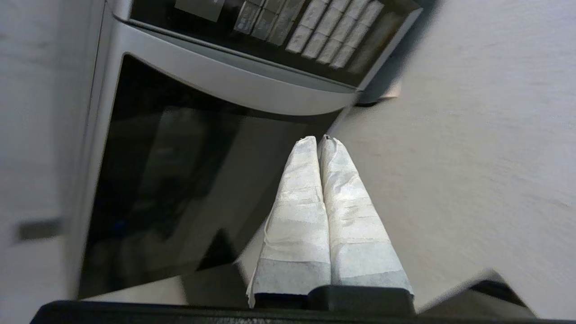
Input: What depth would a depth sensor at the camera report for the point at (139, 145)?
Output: 245 millimetres.
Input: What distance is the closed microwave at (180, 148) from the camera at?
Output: 269 millimetres.
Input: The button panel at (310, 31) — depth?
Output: 237 millimetres.
